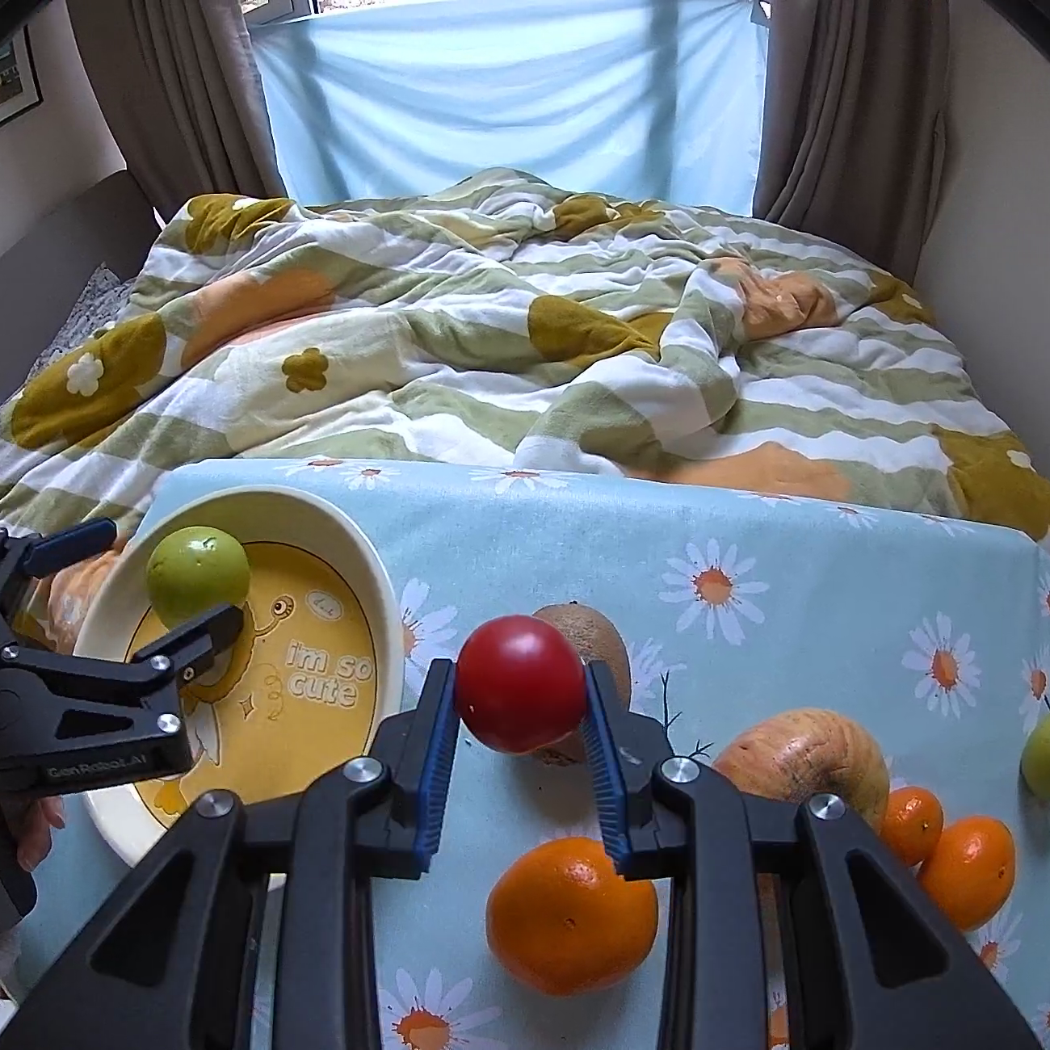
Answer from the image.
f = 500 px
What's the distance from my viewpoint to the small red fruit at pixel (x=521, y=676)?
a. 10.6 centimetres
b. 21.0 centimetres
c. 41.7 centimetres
a. 10.6 centimetres
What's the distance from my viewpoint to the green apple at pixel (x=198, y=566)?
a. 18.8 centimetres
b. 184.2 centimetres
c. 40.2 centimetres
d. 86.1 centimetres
a. 18.8 centimetres
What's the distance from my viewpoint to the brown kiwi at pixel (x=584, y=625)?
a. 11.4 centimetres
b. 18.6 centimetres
b. 18.6 centimetres
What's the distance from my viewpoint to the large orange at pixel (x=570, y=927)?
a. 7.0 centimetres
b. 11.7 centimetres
b. 11.7 centimetres
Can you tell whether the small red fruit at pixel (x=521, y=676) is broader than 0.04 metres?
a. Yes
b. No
b. No
